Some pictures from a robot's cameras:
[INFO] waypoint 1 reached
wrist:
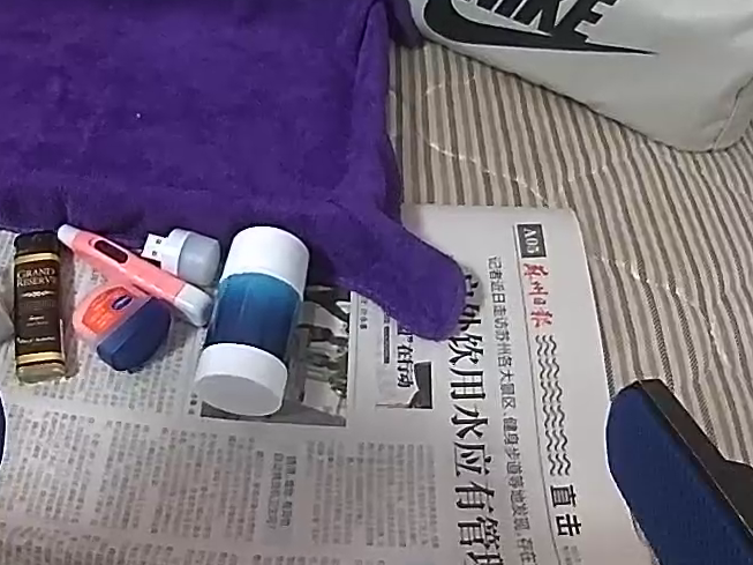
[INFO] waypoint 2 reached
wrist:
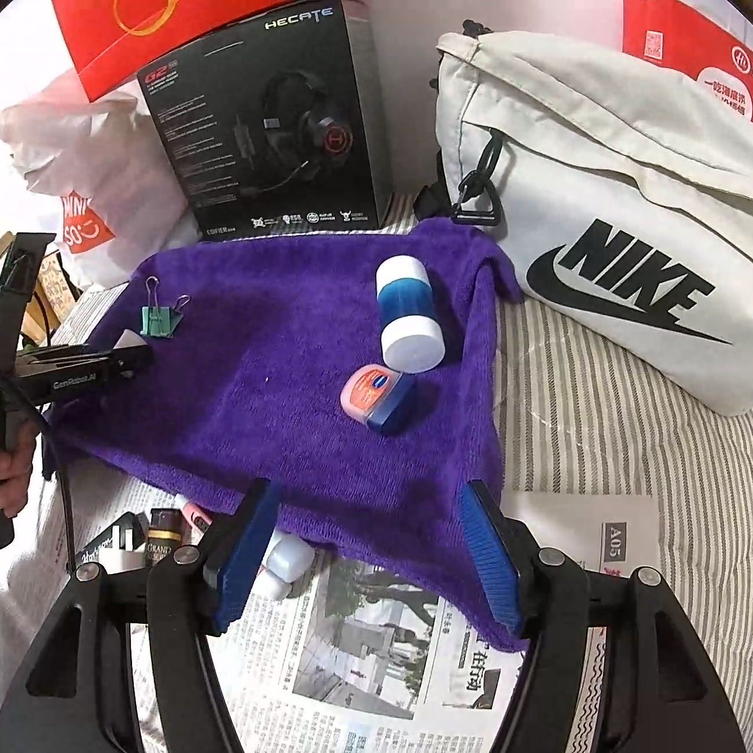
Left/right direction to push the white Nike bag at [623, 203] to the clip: left.
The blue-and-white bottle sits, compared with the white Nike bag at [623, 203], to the left in the photo.
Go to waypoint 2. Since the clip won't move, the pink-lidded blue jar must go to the left in the image to meet it.
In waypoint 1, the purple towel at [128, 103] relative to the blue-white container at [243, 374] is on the left.
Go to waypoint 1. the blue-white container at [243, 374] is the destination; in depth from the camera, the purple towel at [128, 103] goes closer
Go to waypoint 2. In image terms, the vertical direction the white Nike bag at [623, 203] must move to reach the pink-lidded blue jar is down.
